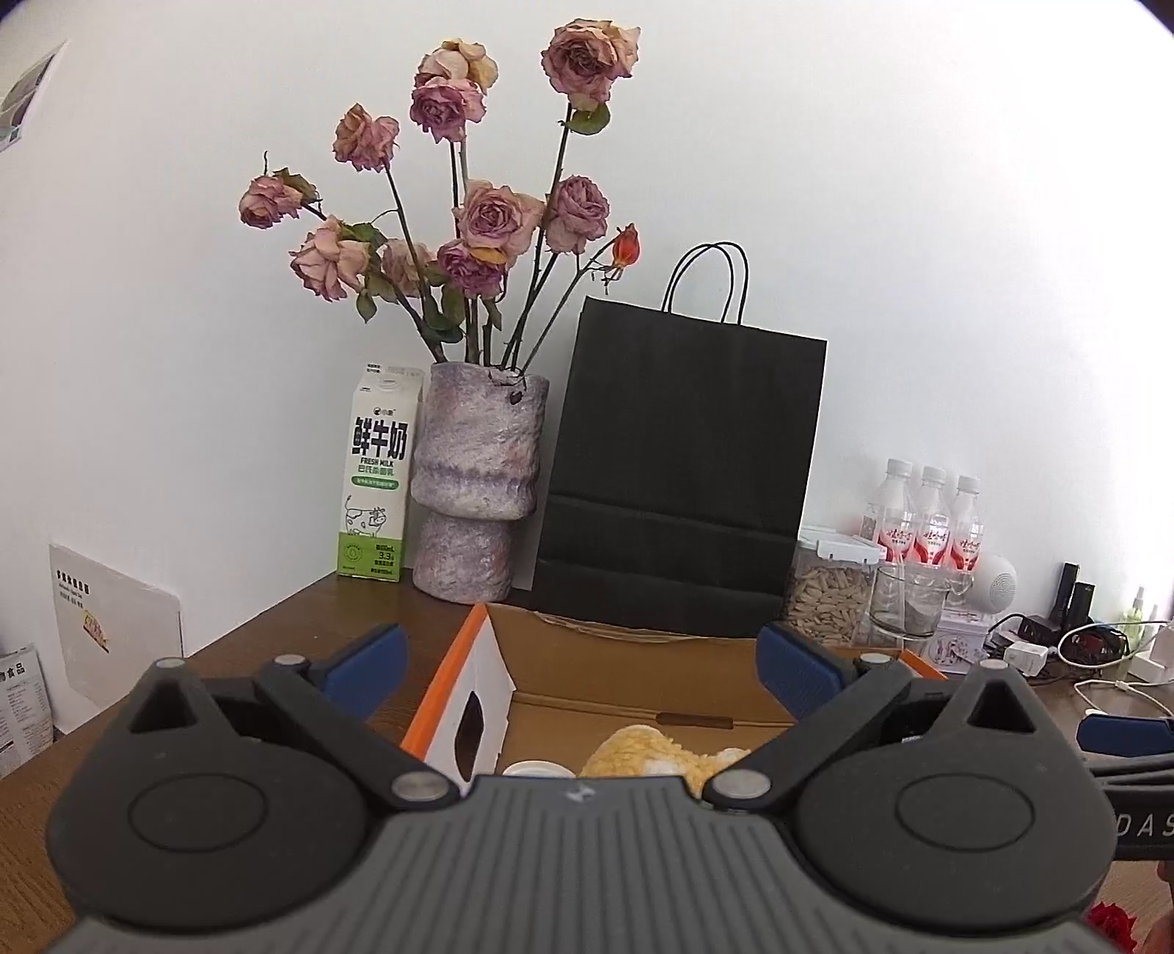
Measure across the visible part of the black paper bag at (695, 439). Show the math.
True span ≈ 24.7 cm
Opposite edges: (562, 417), (810, 459)
Apparent span = √((810 − 562)² + (459 − 417)²) = 252 px
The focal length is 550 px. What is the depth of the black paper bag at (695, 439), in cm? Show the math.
Depth = focal length × true span ÷ apparent span = 550 × 24.7 ÷ 252 = 53.9 cm
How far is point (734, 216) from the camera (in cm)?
59.4
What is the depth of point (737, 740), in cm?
34.9
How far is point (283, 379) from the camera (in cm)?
63.8
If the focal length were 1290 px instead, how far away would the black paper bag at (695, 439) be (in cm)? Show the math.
Depth = focal length × true span ÷ apparent span = 1290 × 24.7 ÷ 252 = 126.4 cm
